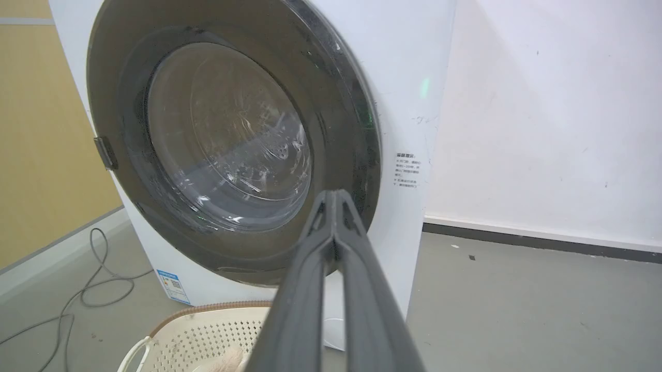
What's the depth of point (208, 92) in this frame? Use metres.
Around 0.409m.
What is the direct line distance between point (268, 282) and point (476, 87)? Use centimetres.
Around 72.5cm.
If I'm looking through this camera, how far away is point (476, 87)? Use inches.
Around 27.5in.
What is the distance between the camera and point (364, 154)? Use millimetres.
Around 281mm.
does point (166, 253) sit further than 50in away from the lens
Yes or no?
No.
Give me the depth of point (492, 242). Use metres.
Around 0.883m.
